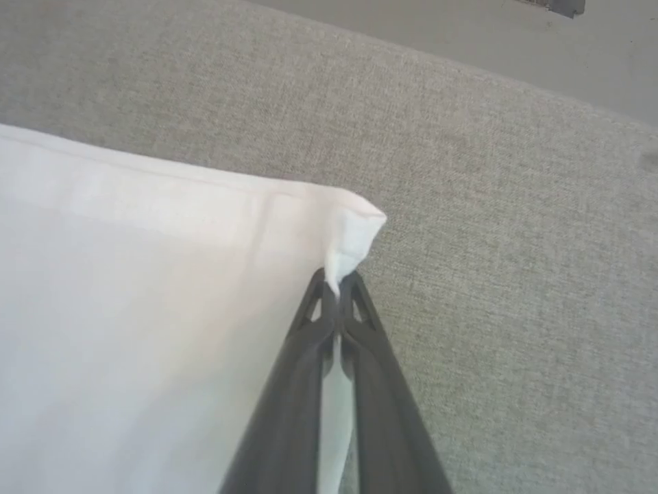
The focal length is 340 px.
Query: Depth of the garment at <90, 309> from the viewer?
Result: Roughly 11.4 cm from the viewpoint.
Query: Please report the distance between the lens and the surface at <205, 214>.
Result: About 12.0 cm from the camera.
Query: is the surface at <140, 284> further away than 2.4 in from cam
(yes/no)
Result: yes
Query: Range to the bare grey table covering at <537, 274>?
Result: Estimated at 12.4 cm.
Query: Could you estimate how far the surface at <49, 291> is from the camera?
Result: Somewhere near 11.5 cm.
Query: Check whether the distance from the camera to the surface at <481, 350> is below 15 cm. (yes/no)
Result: yes
